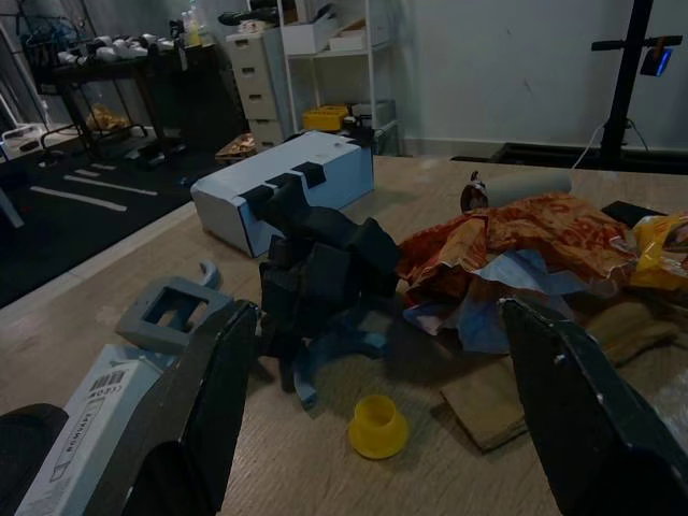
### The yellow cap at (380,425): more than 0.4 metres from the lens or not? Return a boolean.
False

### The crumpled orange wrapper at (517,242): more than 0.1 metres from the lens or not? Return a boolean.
True

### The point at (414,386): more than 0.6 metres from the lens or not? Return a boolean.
False

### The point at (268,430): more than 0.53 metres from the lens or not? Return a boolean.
False

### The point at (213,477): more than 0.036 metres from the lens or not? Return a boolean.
True

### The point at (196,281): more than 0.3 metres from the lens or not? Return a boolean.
True

